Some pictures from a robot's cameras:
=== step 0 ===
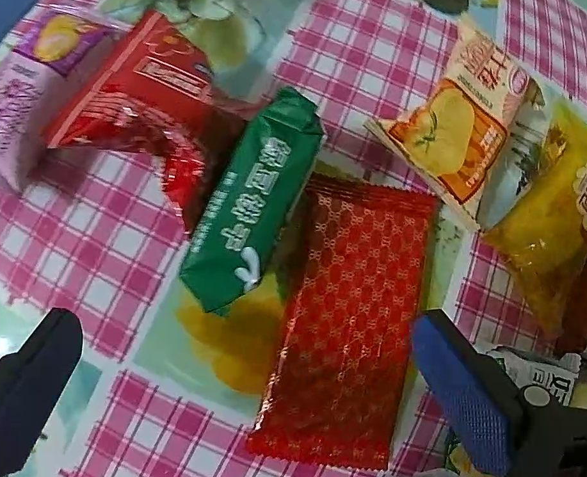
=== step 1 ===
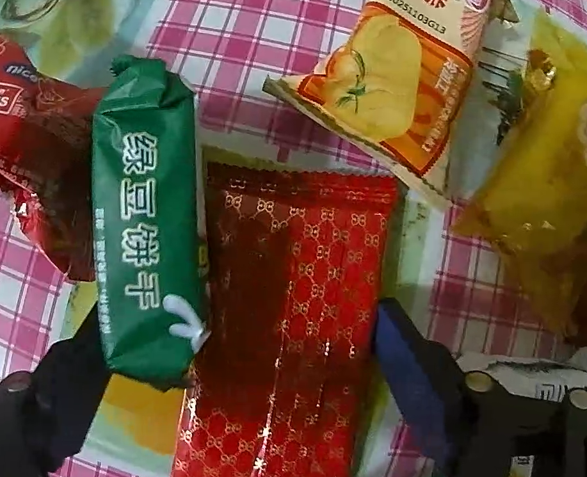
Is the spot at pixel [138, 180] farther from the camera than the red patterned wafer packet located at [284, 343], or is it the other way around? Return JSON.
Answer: {"answer": "red patterned wafer packet located at [284, 343]"}
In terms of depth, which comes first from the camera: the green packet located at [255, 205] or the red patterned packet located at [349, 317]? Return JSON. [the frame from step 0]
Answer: {"answer": "green packet"}
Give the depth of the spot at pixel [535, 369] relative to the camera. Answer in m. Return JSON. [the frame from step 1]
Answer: {"answer_m": 0.110}
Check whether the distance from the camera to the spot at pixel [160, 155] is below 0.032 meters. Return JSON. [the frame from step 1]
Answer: {"answer": false}
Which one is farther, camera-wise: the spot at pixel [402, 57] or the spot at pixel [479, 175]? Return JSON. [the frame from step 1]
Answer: {"answer": "spot at pixel [479, 175]"}
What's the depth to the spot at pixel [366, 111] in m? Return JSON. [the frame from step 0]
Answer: {"answer_m": 0.187}
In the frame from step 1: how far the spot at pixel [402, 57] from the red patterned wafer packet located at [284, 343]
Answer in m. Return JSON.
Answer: {"answer_m": 0.091}
